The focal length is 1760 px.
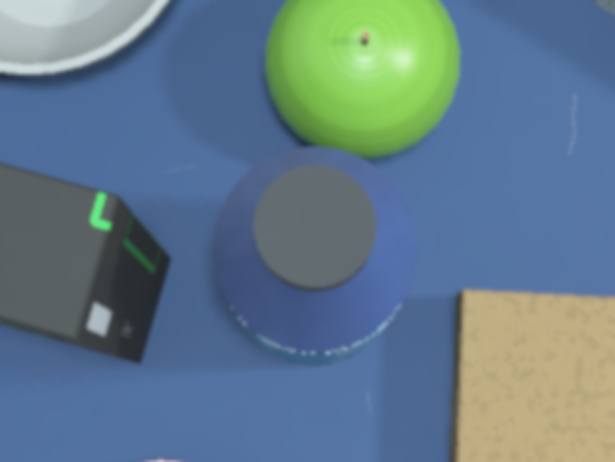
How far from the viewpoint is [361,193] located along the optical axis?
1.413ft

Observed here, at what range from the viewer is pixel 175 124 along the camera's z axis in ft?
2.00

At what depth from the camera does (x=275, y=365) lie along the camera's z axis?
0.60 m

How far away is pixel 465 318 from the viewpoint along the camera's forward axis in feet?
1.87

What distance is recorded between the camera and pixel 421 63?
21.89 inches

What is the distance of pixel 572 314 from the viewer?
57.1cm

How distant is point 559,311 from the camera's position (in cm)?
57.1
